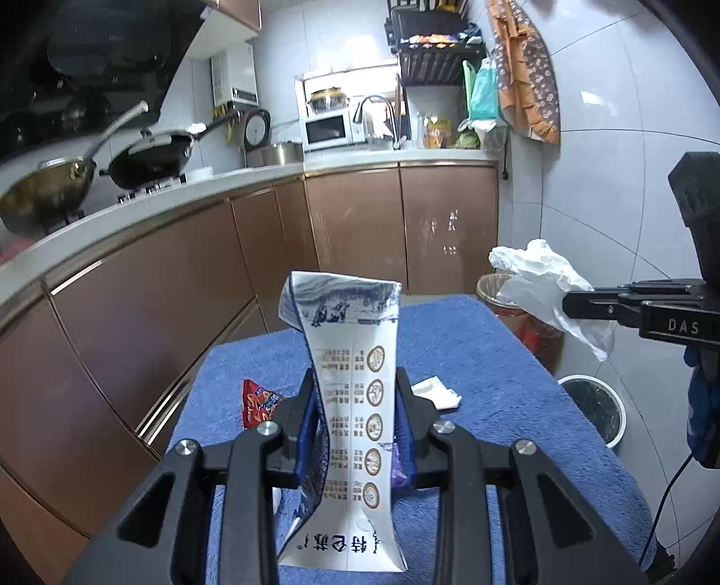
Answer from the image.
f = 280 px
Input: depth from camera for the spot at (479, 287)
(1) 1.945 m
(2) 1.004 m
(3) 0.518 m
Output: 2
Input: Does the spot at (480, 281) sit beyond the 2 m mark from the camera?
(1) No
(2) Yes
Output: 1
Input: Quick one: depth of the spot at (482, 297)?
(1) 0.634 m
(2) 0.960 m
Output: 2
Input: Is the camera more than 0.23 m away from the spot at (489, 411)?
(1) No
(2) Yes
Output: 2
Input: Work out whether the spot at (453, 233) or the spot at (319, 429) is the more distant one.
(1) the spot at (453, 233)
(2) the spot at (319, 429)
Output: 1
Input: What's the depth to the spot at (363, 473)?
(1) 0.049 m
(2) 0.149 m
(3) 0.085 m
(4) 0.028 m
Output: 3
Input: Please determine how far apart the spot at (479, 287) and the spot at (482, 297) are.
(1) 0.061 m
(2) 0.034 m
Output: 1
